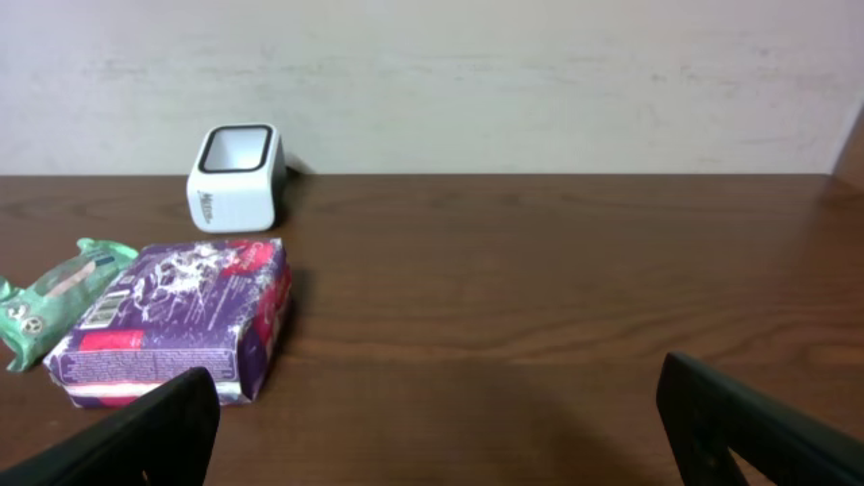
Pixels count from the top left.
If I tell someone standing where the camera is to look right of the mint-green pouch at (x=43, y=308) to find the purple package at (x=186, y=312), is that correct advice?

yes

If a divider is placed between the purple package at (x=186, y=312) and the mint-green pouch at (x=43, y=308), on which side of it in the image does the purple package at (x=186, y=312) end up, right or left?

right

